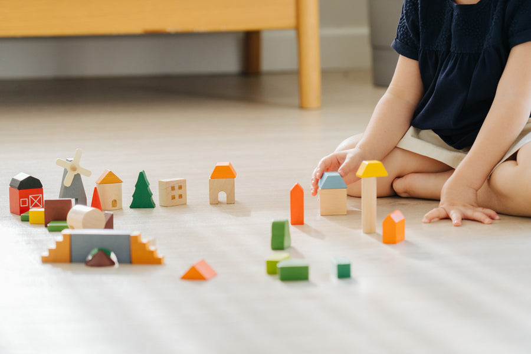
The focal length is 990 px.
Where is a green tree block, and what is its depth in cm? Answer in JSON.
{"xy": [142, 193], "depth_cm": 166.1}
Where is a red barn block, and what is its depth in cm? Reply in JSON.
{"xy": [25, 193], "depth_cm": 162.8}
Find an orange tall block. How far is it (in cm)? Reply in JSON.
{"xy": [297, 205], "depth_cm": 156.4}
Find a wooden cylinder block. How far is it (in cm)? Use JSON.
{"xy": [85, 218], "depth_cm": 145.3}
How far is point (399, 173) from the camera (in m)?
1.759
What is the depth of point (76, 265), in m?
1.389
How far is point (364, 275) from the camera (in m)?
1.349
